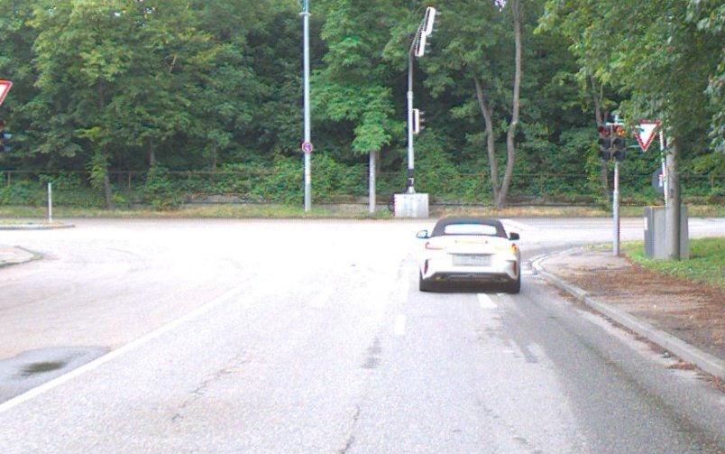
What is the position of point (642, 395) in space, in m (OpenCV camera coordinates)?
(2.36, 1.36, 12.13)

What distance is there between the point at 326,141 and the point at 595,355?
49.4 meters

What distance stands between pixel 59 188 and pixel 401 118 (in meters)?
15.0

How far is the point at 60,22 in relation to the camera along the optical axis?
59.3 metres

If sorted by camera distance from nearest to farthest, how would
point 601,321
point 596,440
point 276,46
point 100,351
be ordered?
1. point 596,440
2. point 100,351
3. point 601,321
4. point 276,46

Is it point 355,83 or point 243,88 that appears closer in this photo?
point 355,83

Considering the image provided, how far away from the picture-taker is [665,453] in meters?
9.50

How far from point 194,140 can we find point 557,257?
32.0 m

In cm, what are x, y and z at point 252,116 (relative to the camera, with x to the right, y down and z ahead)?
(-486, -468, 6587)

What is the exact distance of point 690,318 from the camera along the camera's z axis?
743 inches

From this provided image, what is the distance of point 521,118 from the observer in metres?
62.3

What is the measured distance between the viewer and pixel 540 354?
52.0 ft

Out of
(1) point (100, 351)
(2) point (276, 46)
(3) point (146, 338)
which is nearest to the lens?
(1) point (100, 351)

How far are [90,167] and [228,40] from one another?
9.82 m

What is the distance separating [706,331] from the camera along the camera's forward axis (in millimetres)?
16894

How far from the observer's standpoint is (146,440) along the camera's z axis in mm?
9978

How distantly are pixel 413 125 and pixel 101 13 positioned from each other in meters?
13.3

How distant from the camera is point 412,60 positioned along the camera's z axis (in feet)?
199

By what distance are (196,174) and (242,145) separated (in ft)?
9.02

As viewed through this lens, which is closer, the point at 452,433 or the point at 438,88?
the point at 452,433

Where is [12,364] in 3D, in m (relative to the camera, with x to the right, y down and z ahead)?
(-3.48, 1.31, 14.98)

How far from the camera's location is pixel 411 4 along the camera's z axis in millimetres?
64930

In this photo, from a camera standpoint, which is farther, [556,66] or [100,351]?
[556,66]
